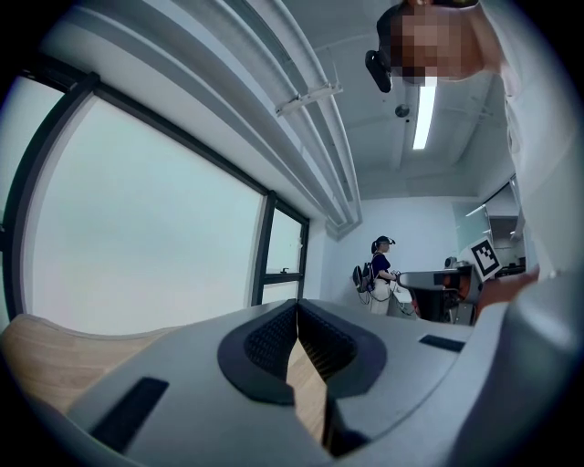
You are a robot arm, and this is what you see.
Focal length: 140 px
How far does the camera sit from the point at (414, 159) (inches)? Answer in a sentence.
The depth of the point at (414, 159) is 89.1 in.
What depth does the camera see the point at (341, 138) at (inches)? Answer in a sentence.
The point at (341, 138) is at a depth of 35.2 in.
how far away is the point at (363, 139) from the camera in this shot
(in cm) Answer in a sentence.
The point at (363, 139) is at a depth of 209.9 cm.
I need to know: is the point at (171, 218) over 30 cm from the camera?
yes
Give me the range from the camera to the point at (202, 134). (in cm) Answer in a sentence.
The point at (202, 134) appears at a camera distance of 68.5 cm.
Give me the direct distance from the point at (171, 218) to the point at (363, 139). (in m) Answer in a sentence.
The actual distance between the point at (171, 218) and the point at (363, 139) is close to 2.965 m.
